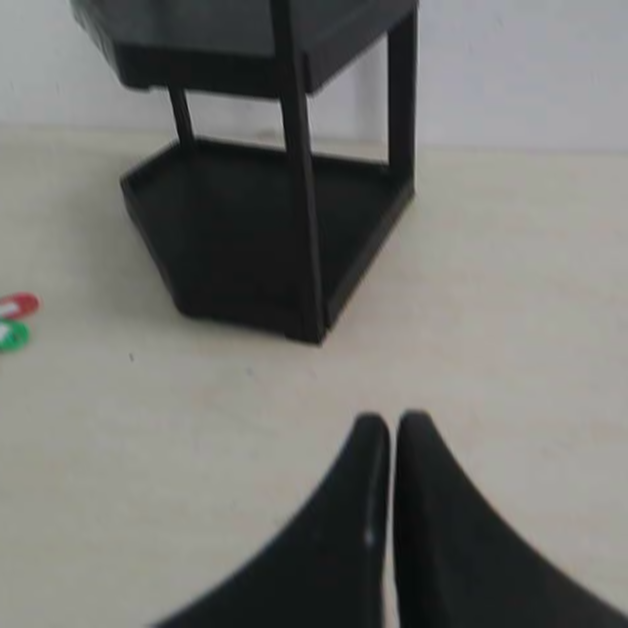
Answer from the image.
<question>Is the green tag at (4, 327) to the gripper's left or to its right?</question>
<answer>left</answer>
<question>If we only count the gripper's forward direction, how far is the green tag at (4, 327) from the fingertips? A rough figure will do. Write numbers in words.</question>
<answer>two hundred eighty-two millimetres</answer>
